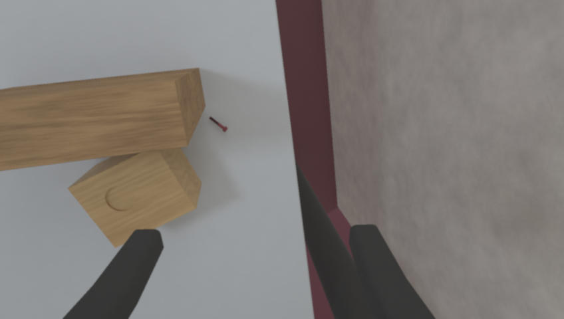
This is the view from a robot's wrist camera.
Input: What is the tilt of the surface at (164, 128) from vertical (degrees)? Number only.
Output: 90
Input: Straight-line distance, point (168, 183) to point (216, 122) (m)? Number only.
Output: 0.100
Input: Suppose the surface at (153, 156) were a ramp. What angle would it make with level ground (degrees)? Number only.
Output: 0
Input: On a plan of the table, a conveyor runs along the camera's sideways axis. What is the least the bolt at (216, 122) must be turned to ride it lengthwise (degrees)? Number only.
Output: 41
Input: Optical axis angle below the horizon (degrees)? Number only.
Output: 69
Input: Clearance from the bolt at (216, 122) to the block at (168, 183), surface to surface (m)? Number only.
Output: 0.051
